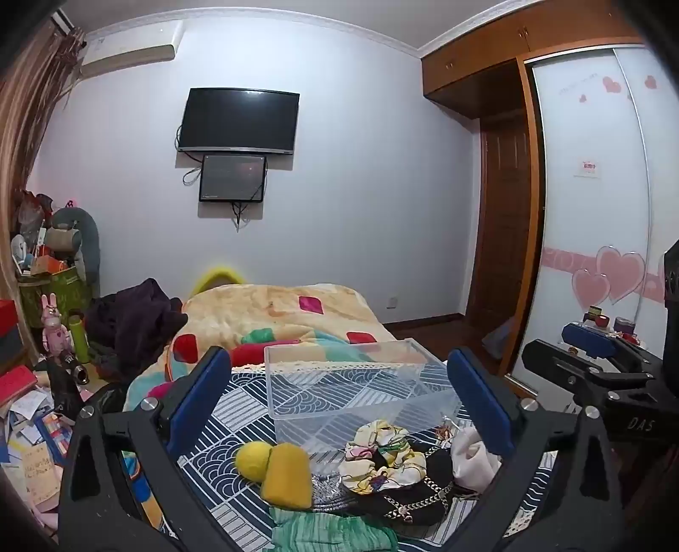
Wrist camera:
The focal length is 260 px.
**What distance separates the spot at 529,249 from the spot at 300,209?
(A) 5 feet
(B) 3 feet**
(A) 5 feet

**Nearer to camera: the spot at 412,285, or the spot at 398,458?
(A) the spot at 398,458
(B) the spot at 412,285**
(A) the spot at 398,458

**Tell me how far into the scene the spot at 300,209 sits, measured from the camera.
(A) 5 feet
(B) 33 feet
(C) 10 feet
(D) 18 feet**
(A) 5 feet

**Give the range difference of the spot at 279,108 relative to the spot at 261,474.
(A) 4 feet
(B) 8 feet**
(A) 4 feet

